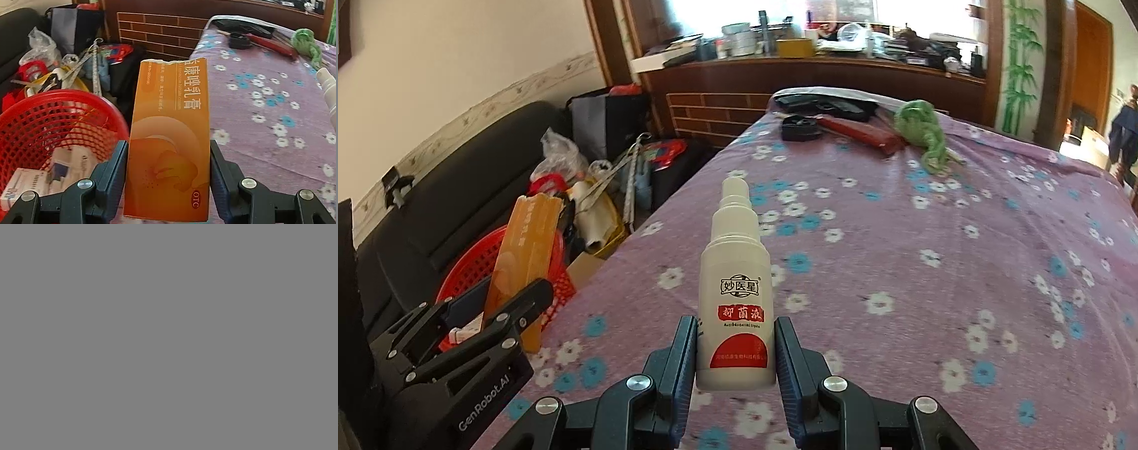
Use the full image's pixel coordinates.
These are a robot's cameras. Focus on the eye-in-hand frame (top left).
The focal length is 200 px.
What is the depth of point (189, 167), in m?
0.10
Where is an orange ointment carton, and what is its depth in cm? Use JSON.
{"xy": [170, 137], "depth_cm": 10.8}
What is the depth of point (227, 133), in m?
0.25
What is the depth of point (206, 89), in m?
0.12
